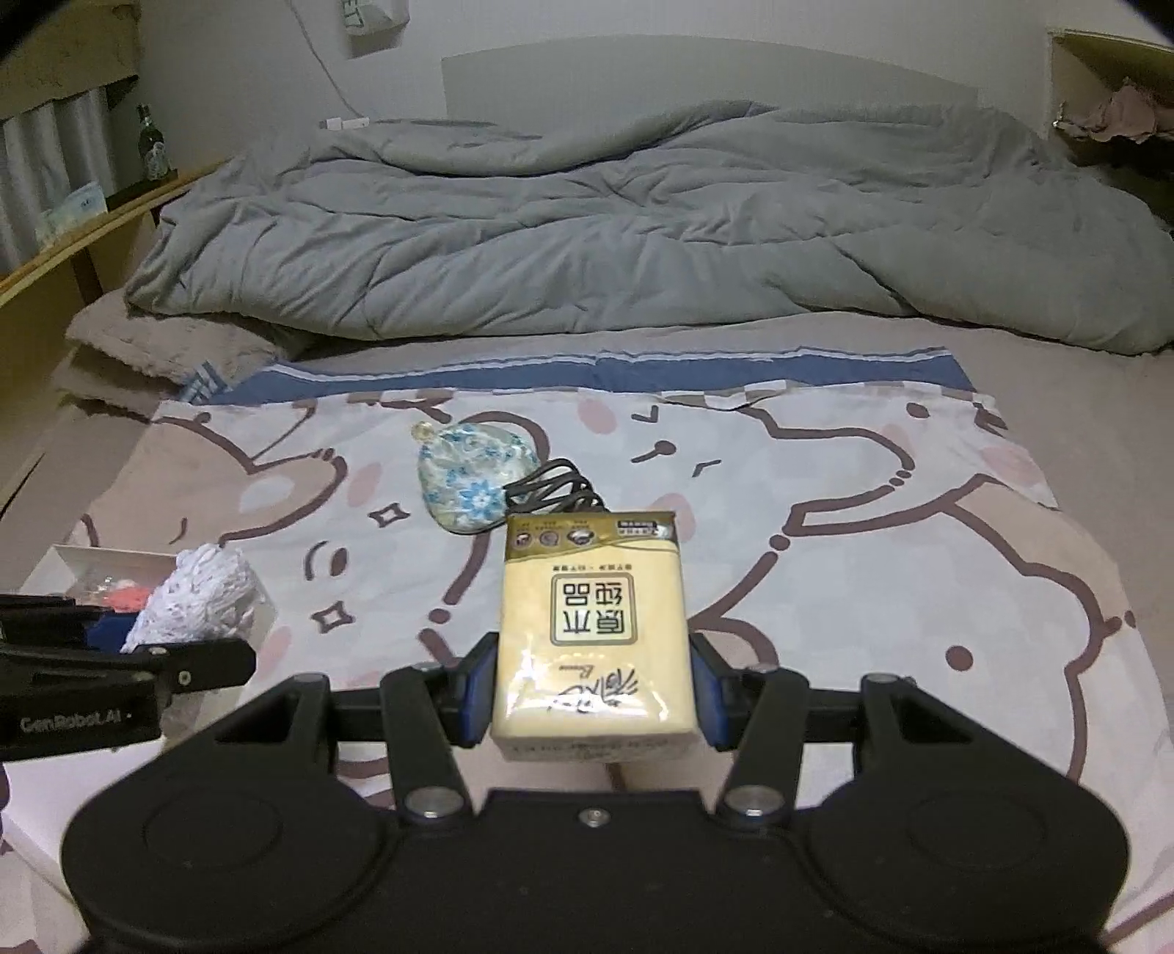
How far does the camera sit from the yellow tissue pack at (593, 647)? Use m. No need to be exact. ~0.13 m.
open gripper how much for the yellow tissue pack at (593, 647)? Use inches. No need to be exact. ~2 in.
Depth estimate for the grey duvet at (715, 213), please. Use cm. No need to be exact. ~62 cm.
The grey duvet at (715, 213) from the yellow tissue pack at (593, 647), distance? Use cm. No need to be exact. ~66 cm.
